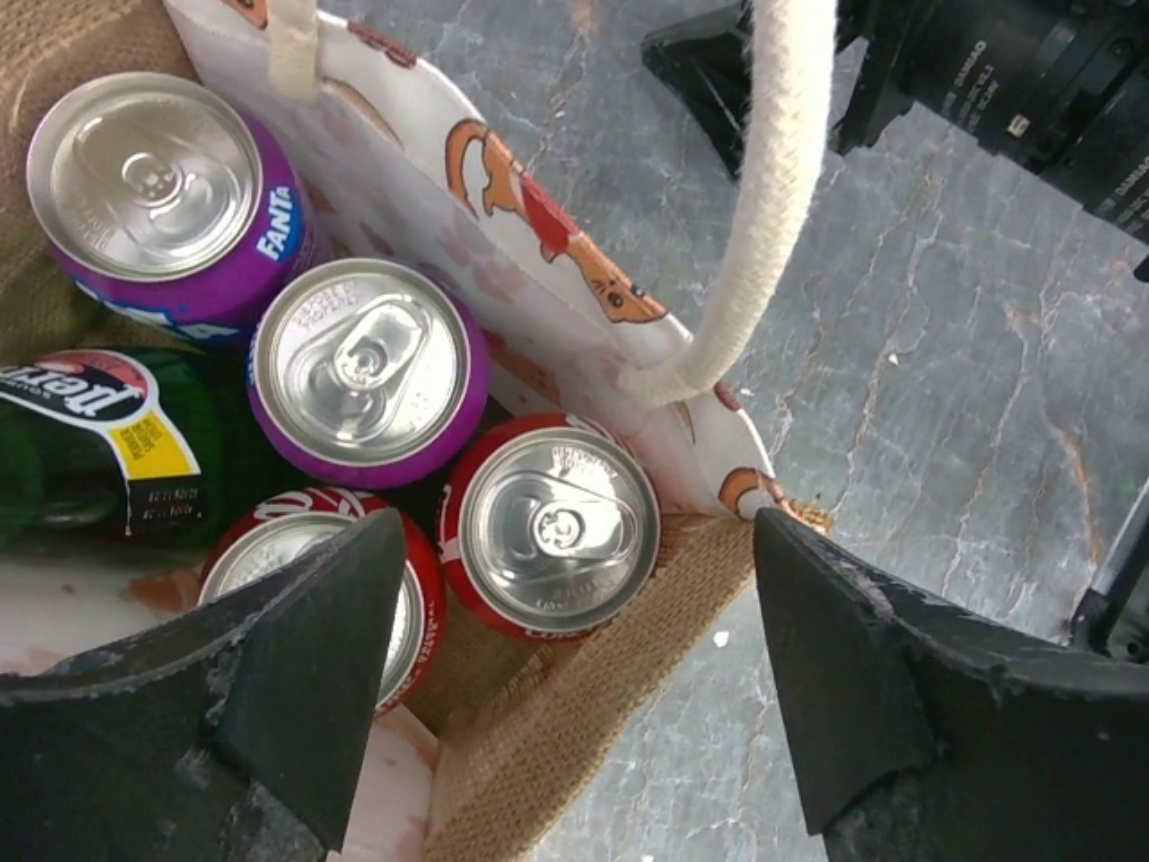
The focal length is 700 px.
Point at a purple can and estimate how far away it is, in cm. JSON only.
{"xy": [169, 202], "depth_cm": 17.4}
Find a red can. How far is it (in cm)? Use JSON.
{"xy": [548, 516], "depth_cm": 18.2}
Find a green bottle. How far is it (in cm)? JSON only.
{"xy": [133, 444], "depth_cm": 15.9}
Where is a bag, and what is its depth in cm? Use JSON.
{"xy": [408, 178], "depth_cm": 18.3}
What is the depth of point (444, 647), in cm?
28.0
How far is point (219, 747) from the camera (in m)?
0.075
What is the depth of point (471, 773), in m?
0.177
